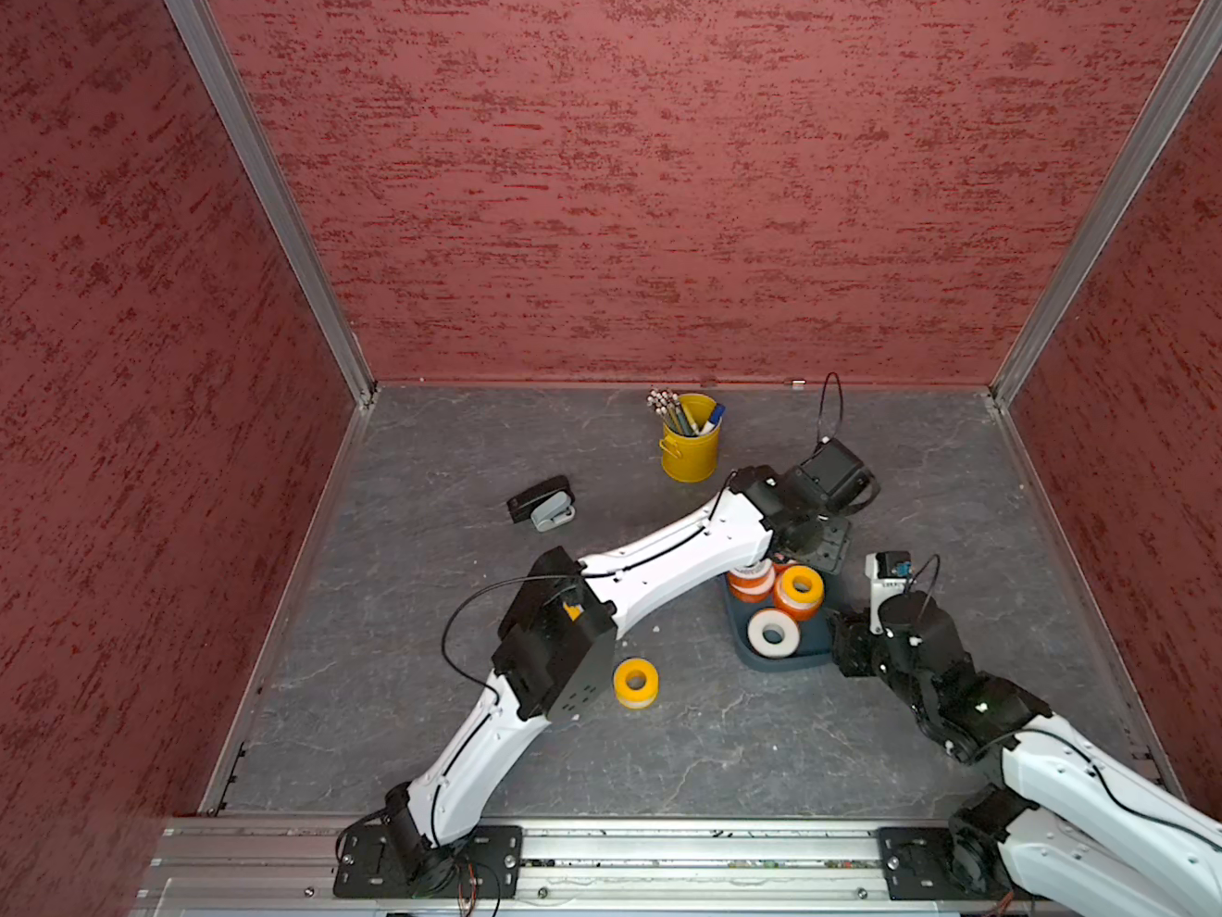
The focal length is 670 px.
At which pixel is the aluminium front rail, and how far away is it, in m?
(798, 859), 0.768 m
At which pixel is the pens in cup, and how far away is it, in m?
(666, 402), 0.979 m
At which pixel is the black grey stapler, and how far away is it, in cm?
(550, 506), 101.9 cm
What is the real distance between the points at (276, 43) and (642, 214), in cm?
50.3
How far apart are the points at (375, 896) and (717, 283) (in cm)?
93.6
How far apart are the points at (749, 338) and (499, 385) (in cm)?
46.6
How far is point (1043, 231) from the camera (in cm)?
102.4
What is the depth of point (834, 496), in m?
0.700
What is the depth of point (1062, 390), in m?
1.112
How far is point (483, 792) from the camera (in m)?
0.634
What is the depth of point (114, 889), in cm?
70.4
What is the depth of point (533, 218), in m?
0.998
